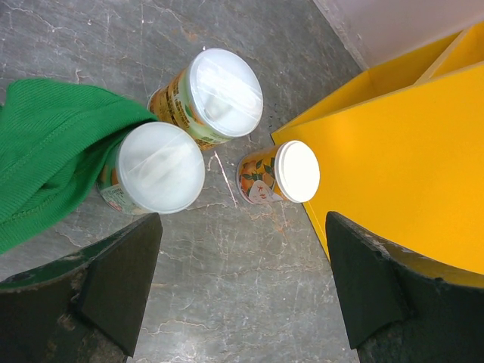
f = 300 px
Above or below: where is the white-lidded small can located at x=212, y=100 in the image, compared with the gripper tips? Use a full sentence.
The white-lidded small can located at x=212, y=100 appears above the gripper tips in the image.
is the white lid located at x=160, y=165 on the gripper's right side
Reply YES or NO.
NO
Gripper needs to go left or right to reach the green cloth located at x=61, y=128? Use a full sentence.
Aligning the TCP with the green cloth located at x=61, y=128 requires a shift to the left.
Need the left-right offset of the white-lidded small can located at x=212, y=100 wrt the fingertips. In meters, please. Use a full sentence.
Centering the tool tip on the white-lidded small can located at x=212, y=100 calls for a sideways translation of 0.023 m left.
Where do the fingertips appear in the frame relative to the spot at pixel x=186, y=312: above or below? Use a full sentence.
The fingertips appear above the spot at pixel x=186, y=312 in the frame.
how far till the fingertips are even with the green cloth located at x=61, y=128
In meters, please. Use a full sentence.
Only counting the approach direction, the green cloth located at x=61, y=128 is forward of the fingertip plane by 0.073 m.
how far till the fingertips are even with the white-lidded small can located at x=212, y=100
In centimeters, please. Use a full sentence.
For the fingertips to be even with the white-lidded small can located at x=212, y=100, the arm must advance 11.7 cm.
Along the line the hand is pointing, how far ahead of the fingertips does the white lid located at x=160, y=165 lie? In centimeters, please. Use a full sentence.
Counting only the direction the gripper points, the white lid located at x=160, y=165 is ahead of the jaw tips by 6.4 cm.
